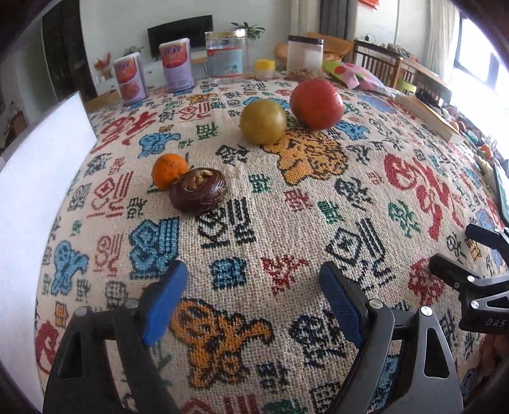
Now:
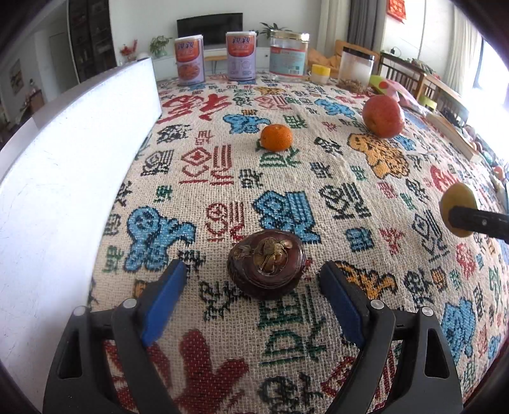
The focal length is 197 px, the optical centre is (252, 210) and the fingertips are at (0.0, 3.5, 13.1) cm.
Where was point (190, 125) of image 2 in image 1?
[111, 153]
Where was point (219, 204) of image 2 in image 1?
[107, 237]
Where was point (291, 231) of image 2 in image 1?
[153, 264]
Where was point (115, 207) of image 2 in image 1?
[50, 241]
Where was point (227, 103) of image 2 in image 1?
[151, 121]
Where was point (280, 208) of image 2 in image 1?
[150, 238]
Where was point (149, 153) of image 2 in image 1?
[76, 188]
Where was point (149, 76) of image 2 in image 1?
[77, 112]
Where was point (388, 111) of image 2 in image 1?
[316, 97]
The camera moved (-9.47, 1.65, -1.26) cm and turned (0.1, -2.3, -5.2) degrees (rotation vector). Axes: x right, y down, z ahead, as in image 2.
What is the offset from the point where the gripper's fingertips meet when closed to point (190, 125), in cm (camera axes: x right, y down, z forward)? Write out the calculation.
Match in image 1: (111, 153)
Lens distortion: too large to triangulate
Depth by eye: about 23.2 cm
Right of the camera: about -8.1 cm
Down from the camera: about -11.2 cm
Offset = (right, down, depth) - fingertips = (-8.1, -11.2, 23.2) - (0.0, 3.5, 13.1) = (-8.1, -14.7, 10.1) cm
Is that point where the fingertips would close? no
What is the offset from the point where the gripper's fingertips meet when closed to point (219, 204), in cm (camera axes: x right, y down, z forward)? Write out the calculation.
Match in image 1: (107, 237)
Lens distortion: too large to triangulate
Depth by eye: about 15.1 cm
Right of the camera = (x - centre x) * depth / focal length = (219 - 252) * 15.1 / 197 = -2.5 cm
Down from the camera = (y - centre y) * depth / focal length = (204 - 210) * 15.1 / 197 = -0.5 cm
Offset = (right, down, depth) - fingertips = (-2.5, -0.5, 15.1) - (0.0, 3.5, 13.1) = (-2.5, -4.0, 2.0) cm
Is that point where the fingertips would close? no
